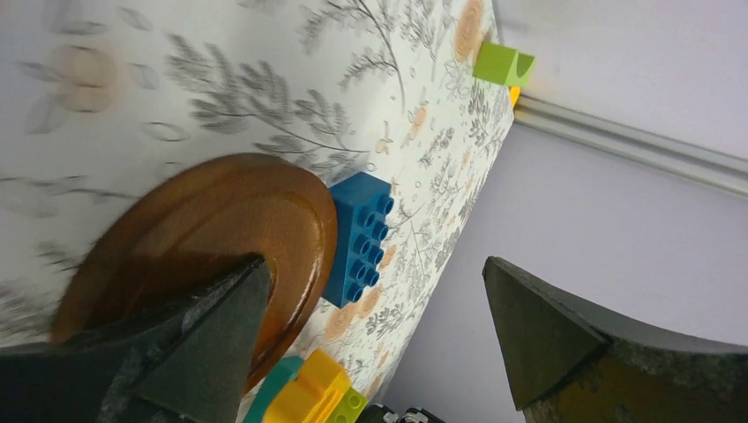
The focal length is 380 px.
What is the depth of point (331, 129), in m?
0.160
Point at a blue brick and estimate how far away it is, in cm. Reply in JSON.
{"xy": [362, 198], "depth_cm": 17.4}
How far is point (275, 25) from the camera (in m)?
0.115
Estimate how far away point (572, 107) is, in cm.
43.8
